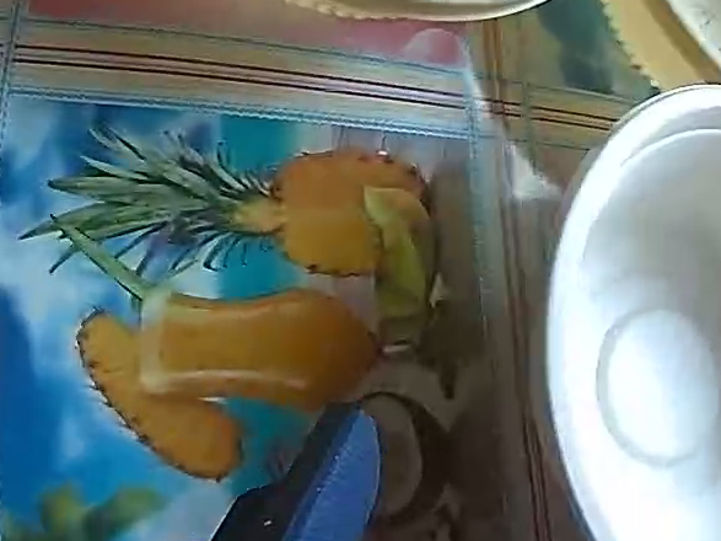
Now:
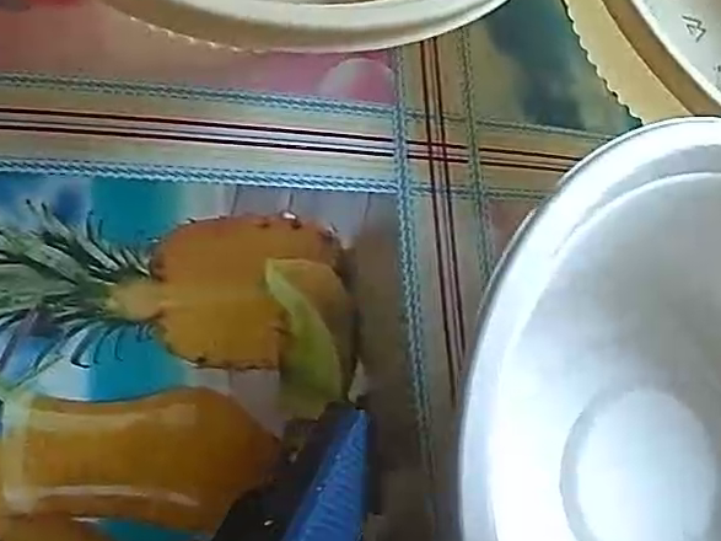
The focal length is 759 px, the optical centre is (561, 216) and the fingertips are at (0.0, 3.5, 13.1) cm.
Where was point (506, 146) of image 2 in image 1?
[553, 106]
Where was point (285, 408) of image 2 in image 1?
[380, 309]
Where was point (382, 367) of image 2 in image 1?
[456, 279]
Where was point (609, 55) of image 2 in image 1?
[637, 34]
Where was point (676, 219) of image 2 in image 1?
[692, 168]
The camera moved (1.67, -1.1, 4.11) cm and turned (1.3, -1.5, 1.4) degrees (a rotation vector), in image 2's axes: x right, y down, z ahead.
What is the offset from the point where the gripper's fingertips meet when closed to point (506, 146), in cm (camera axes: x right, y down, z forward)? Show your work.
Same point in image 1: (553, 106)
Lens distortion: small
Without the rotation = (553, 106) rotated by (-1.3, 1.5, -1.4) degrees = (570, 124)
Parallax in x = 570 - 506 = 64 px
Pixels from centre = 570 - 561 = 9 px
Depth = (focal length * move right - pixels from centre * move ahead) / parallax = (759 * 1.67 - 9 * 4.11) / 64 = (1267.53 - 36.99) / 64 = 1230.54 / 64 = 19.2 cm
Right of the camera = (x - centre x) * depth / focal length = (506 - 561) * 19.2 / 759 = -1.4 cm
Down from the camera = (y - centre y) * depth / focal length = (146 - 216) * 19.2 / 759 = -1.8 cm
Offset = (right, down, depth) - fingertips = (-1.4, -1.8, 19.2) - (0.0, 3.5, 13.1) = (-1.4, -5.3, 6.1) cm
If I closed now, would that point be between the fingertips? no
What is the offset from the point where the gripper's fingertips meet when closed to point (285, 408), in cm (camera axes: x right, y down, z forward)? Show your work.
Same point in image 1: (380, 309)
Lens distortion: too large to triangulate
Estimated depth: about 14.6 cm
Right of the camera: about -5.7 cm
Down from the camera: about 4.0 cm
Offset = (right, down, depth) - fingertips = (-5.7, 4.0, 14.6) - (0.0, 3.5, 13.1) = (-5.7, 0.5, 1.5) cm
If I closed now, would that point be between the fingertips? no
